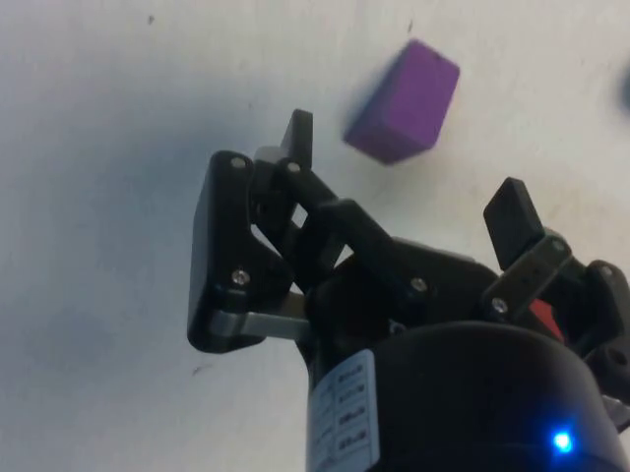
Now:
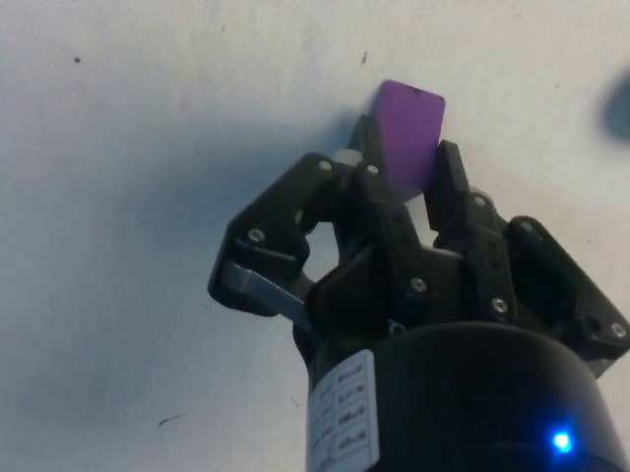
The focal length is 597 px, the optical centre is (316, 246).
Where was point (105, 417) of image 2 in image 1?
[144, 363]
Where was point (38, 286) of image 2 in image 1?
[93, 235]
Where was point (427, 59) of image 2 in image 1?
[467, 33]
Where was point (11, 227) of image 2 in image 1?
[73, 178]
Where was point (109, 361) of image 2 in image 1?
[152, 309]
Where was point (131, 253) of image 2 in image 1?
[181, 207]
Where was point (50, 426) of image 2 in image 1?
[92, 370]
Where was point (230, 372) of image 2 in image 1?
hidden
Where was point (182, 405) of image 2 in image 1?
[216, 354]
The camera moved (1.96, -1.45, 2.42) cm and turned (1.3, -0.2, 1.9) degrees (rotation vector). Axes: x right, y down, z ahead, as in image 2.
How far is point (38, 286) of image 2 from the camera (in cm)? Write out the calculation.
Same point in image 1: (93, 235)
Lens distortion: small
Corrected for the turn = (93, 235) rotated by (-1.3, 0.2, -1.9) degrees = (95, 256)
Parallax in x = 95 − 38 = 57 px
Pixels from centre = 95 − 316 = -221 px
Depth = (focal length × move right − pixels from centre × move ahead) ÷ parallax = (597 × 1.96 − (-221) × 2.42) ÷ 57 = (1170.12 − (-534.82)) ÷ 57 = 1704.94 ÷ 57 = 29.9 cm
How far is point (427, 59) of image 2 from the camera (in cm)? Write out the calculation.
Same point in image 1: (467, 33)
Lens distortion: small
Corrected for the turn = (467, 33) rotated by (-1.3, 0.2, -1.9) degrees = (461, 43)
Parallax in x = 461 − 427 = 34 px
Pixels from centre = 461 − 316 = 145 px
Depth = (focal length × move right − pixels from centre × move ahead) ÷ parallax = (597 × 1.96 − 145 × 2.42) ÷ 34 = (1170.12 − 350.9) ÷ 34 = 819.22 ÷ 34 = 24.1 cm
